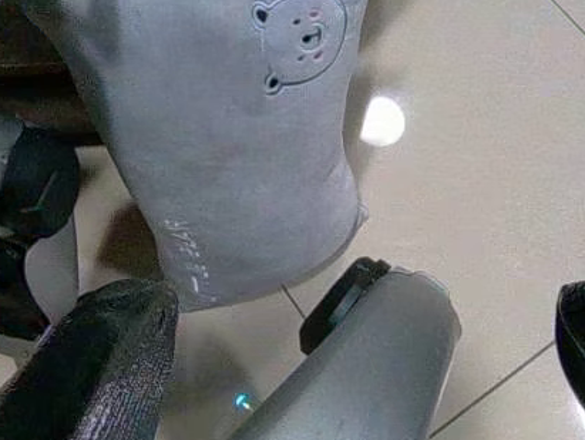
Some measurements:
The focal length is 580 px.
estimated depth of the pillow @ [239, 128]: 48.3cm.
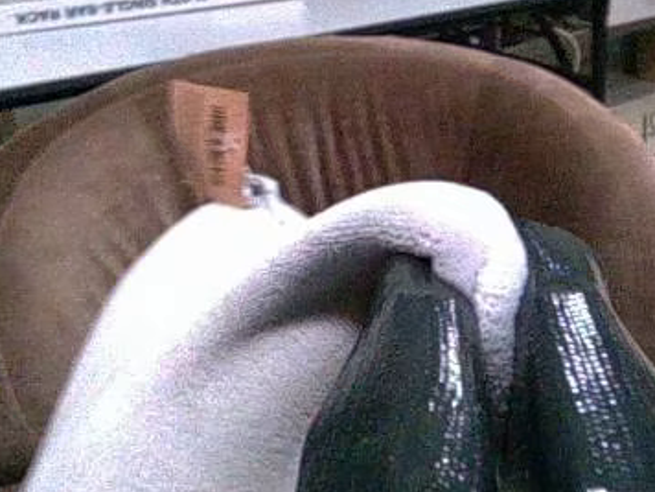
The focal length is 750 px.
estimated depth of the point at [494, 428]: 7.0cm.
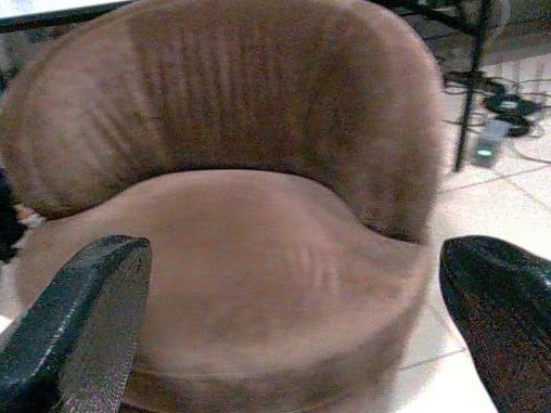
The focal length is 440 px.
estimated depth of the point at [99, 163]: 90.8cm.
